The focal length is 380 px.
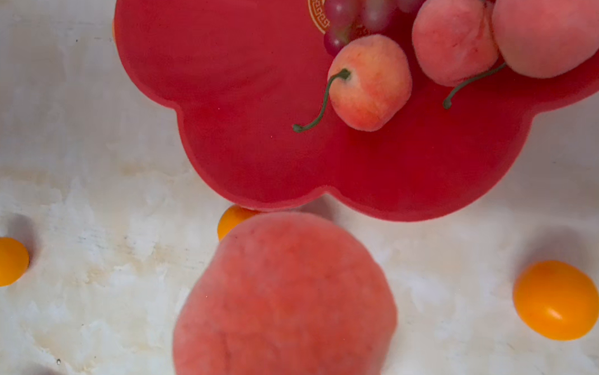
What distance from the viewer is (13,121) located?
0.292 metres

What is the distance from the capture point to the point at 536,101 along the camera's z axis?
150 mm

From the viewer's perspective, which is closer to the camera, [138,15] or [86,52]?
[138,15]

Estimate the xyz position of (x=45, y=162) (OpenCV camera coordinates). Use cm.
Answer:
(-18.7, -1.7, 28.0)

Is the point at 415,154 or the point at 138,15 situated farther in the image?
the point at 138,15

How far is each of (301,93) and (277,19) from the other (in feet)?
0.153

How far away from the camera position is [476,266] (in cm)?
19.2

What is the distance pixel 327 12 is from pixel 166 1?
92 millimetres

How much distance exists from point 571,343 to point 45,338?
12.86 inches

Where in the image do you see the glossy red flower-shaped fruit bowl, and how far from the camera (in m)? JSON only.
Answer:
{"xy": [217, 30], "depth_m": 0.231}

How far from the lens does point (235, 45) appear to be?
234mm

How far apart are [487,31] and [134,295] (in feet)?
0.809

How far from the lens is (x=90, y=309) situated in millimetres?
258

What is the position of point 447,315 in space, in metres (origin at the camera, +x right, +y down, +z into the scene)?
(0.078, 0.063, 0.194)

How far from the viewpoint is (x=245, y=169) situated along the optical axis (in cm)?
18.9

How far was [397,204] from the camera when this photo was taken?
0.525ft

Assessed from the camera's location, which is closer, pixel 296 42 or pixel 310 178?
pixel 310 178

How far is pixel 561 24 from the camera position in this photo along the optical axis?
5.34 inches
